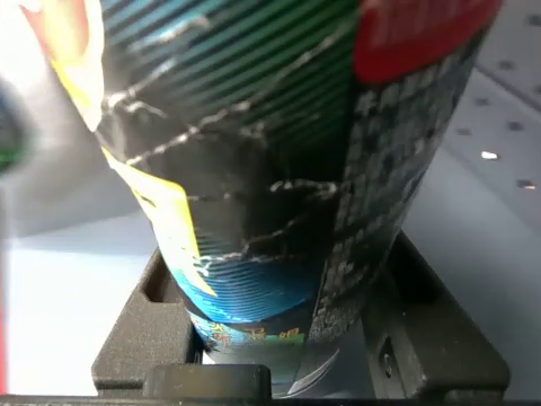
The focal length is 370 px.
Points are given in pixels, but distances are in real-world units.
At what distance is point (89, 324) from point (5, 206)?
0.349 feet

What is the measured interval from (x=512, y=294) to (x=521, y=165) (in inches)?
3.10

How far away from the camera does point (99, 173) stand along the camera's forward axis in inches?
9.95

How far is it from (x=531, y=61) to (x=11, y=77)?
1.279ft

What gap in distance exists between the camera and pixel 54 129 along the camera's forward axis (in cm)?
27.8

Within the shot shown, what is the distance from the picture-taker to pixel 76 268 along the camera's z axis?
0.675ft

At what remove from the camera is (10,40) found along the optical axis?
352 millimetres

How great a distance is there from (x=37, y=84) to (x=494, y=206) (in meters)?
0.371

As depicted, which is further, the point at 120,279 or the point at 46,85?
the point at 46,85

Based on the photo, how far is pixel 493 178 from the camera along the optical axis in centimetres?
24.9

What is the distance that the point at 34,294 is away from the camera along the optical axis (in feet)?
0.636

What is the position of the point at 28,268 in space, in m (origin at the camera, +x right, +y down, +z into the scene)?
(-0.138, 0.038, 0.203)

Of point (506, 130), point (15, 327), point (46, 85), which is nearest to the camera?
point (15, 327)

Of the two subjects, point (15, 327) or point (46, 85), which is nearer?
point (15, 327)

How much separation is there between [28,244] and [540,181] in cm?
30.4

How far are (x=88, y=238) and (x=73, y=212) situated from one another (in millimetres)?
24

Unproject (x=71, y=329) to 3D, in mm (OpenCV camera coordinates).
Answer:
(-102, 65, 184)

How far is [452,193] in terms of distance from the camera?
0.254m

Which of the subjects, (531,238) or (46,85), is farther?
(46,85)

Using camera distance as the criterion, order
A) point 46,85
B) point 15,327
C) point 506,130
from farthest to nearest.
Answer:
1. point 46,85
2. point 506,130
3. point 15,327

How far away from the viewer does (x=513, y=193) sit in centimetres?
23.8

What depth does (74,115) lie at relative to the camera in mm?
288

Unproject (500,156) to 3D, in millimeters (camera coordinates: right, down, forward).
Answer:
(147, -30, 241)
